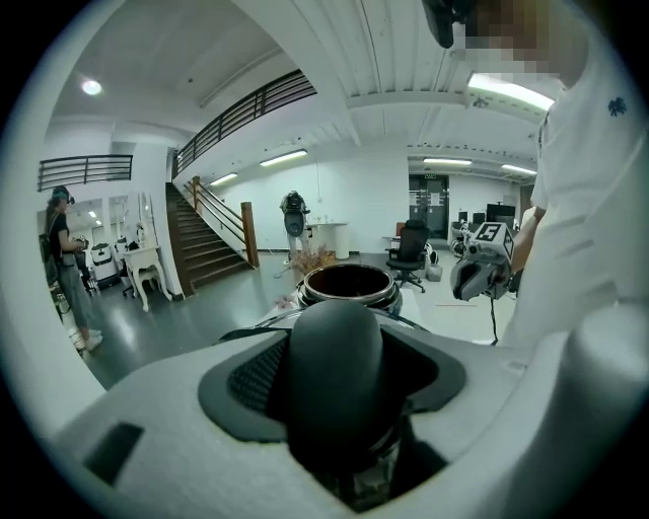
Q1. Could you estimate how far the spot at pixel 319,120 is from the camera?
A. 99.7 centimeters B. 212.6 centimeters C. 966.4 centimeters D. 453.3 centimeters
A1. B.

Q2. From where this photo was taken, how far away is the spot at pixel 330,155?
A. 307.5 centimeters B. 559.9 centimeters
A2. A.

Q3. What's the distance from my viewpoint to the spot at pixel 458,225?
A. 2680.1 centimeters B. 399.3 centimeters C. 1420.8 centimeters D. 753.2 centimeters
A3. B.

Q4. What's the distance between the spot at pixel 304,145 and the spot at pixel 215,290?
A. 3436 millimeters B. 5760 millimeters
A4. A.

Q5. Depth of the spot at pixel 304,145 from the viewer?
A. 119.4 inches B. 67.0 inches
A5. A.

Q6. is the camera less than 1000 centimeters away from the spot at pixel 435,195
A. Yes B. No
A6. A.

